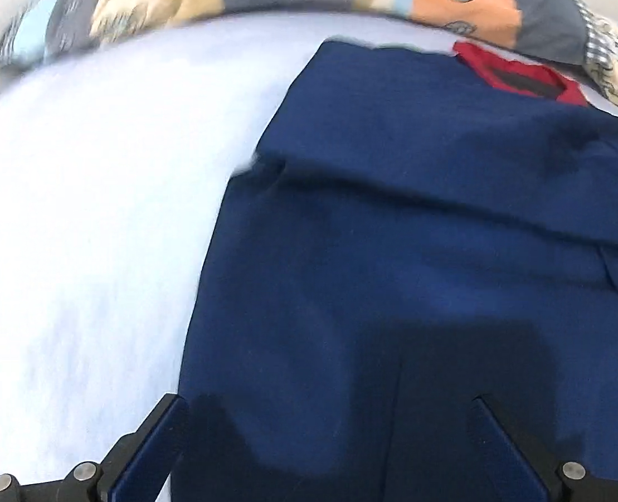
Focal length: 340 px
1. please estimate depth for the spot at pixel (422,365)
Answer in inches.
The depth is 5.3 in.
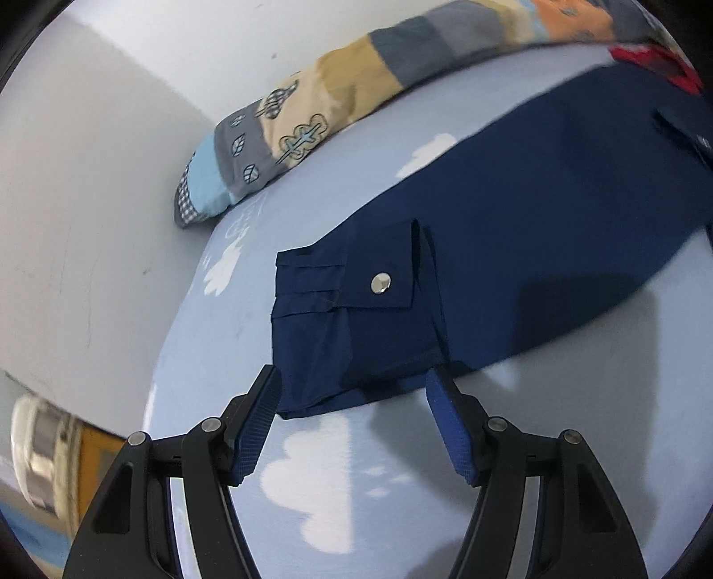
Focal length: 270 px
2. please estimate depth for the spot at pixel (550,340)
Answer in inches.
The depth is 4.1 in.
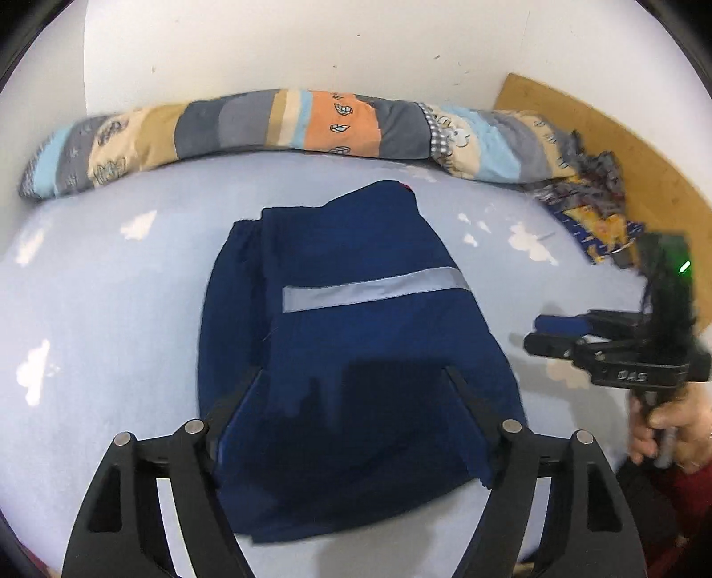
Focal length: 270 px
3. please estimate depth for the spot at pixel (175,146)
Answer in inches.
The depth is 18.7 in.
